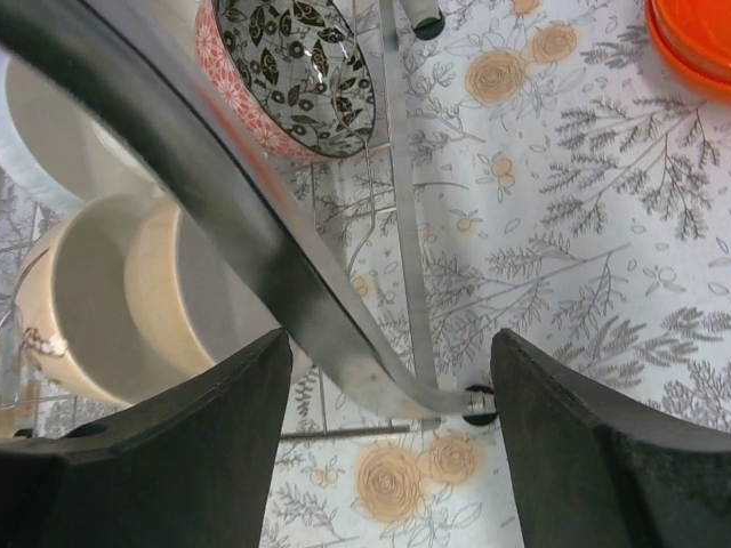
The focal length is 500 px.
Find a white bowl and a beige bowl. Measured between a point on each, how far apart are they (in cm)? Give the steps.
White bowl: pixel (53, 156), depth ≈ 27.1 cm
Beige bowl: pixel (82, 341), depth ≈ 22.3 cm
Difference in the image plane ≈ 10.7 cm
Depth difference = 27.1 - 22.3 = 4.8 cm
Distance = sqrt(difference in the image plane^2 + depth difference^2) = sqrt(10.7^2 + 4.8^2) = 11.7 cm
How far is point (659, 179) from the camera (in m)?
0.272
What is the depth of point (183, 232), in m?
0.197
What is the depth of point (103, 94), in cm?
7.4
